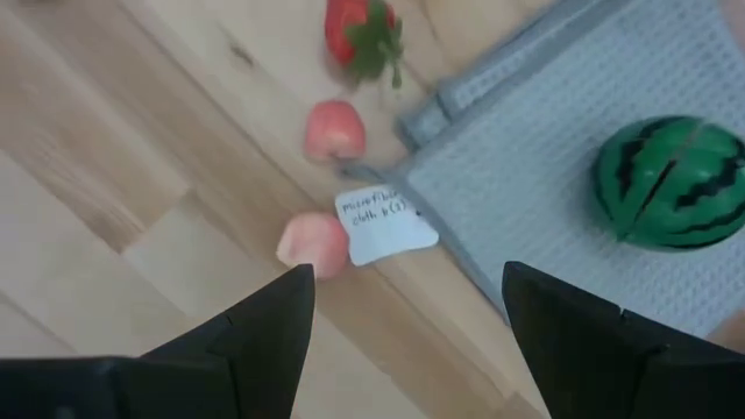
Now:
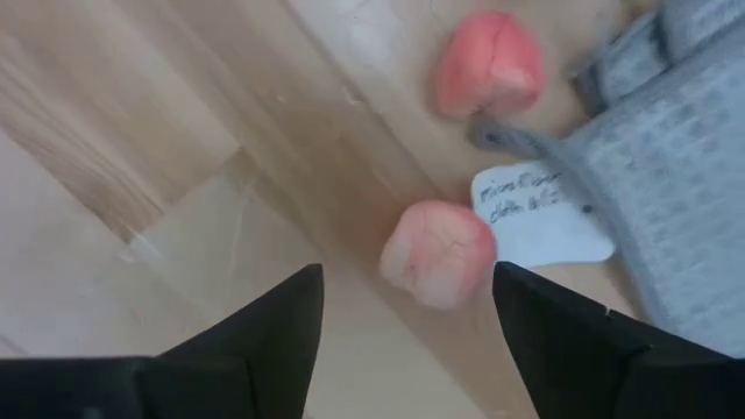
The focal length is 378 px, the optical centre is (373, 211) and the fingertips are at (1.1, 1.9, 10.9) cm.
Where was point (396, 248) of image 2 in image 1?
[286, 243]
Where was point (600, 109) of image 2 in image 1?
[415, 150]
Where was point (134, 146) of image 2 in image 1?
[124, 191]
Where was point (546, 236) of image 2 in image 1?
[396, 232]
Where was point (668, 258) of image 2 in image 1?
[475, 241]
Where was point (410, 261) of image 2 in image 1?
[295, 250]
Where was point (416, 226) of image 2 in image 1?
[297, 229]
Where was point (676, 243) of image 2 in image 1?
[479, 231]
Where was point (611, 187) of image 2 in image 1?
[427, 198]
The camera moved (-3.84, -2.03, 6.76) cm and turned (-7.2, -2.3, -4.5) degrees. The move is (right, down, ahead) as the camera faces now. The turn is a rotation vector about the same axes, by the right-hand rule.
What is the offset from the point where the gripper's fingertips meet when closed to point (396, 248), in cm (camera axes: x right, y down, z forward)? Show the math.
Same point in image 1: (286, 243)
Lens distortion: small
Without the rotation = (286, 243) rotated by (7.2, 2.3, 4.5) degrees = (302, 189)
Disparity in x = 302 − 396 = -94 px
Pixels from centre = 302 − 373 = -71 px
Depth = (focal length × move right − pixels from centre × move ahead) ÷ disparity = (378 × (-3.84) − (-71) × 6.76) ÷ (-94) = (-1451.52 − (-479.96)) ÷ (-94) = -971.56 ÷ (-94) = 10.3 cm
Right of the camera = (x − centre x) × depth ÷ focal length = (396 − 373) × 10.3 ÷ 378 = 0.6 cm
Down from the camera = (y − centre y) × depth ÷ focal length = (248 − 211) × 10.3 ÷ 378 = 1.0 cm
Offset = (right, down, depth) − fingertips = (0.6, 1.0, 10.3) − (1.1, 1.9, 10.9) = (-0.5, -0.9, -0.6) cm
Would closing now pinch that exact spot? yes
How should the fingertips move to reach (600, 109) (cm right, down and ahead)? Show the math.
Same point in image 1: (415, 150)
Lens distortion: small
Without the rotation = (415, 150) rotated by (7.2, 2.3, 4.5) degrees = (439, 104)
Disparity in x = 439 − 600 = -161 px
Pixels from centre = 439 − 373 = 66 px
Depth = (focal length × move right − pixels from centre × move ahead) ÷ disparity = (378 × (-3.84) − 66 × 6.76) ÷ (-161) = (-1451.52 − 446.16) ÷ (-161) = -1897.68 ÷ (-161) = 11.8 cm
Right of the camera = (x − centre x) × depth ÷ focal length = (600 − 373) × 11.8 ÷ 378 = 7.1 cm
Down from the camera = (y − centre y) × depth ÷ focal length = (109 − 211) × 11.8 ÷ 378 = -3.2 cm
Offset = (right, down, depth) − fingertips = (7.1, -3.2, 11.8) − (1.1, 1.9, 10.9) = (6.0, -5.1, 0.9) cm
Would closing now pinch that exact spot? no
